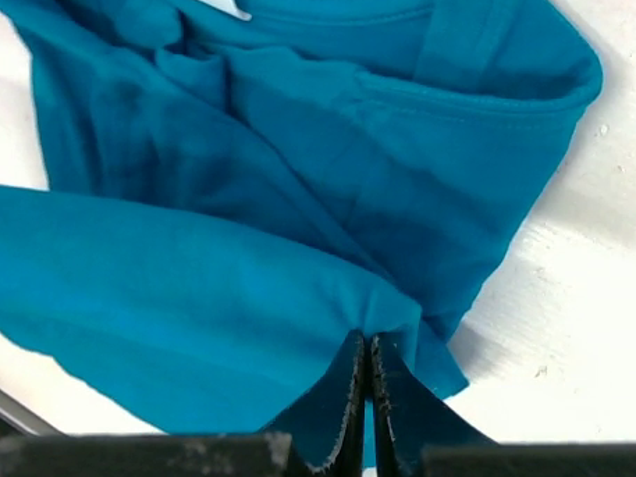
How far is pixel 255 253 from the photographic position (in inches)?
6.31

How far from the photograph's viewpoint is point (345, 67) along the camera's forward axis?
18.2 cm

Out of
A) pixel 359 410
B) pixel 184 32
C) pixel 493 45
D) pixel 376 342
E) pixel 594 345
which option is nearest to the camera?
pixel 359 410

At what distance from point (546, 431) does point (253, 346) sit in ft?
0.44

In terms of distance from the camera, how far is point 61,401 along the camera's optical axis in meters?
0.41

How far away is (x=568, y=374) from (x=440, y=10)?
0.14 metres

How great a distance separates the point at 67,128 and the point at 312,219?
0.12 meters

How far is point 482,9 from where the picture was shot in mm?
157

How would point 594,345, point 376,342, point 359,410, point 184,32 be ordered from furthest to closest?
point 184,32
point 594,345
point 376,342
point 359,410

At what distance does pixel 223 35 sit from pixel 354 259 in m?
0.10

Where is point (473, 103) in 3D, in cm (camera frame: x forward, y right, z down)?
(16.0, 4.6, -4.0)

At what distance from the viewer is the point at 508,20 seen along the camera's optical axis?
0.15 meters

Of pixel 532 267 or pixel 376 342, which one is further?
pixel 532 267

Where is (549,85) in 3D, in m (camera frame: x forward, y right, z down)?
(0.158, 0.068, -0.045)

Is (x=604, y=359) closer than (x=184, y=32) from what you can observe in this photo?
Yes

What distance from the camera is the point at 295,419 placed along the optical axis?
8.7cm

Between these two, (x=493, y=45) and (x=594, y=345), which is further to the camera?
(x=594, y=345)

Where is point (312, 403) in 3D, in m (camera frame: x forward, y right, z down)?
(0.093, -0.001, 0.028)

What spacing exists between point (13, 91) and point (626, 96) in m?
0.28

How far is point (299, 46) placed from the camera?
0.20 metres

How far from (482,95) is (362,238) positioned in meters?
0.07

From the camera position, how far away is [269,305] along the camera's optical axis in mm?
158

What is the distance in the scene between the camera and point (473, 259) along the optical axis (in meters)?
0.19
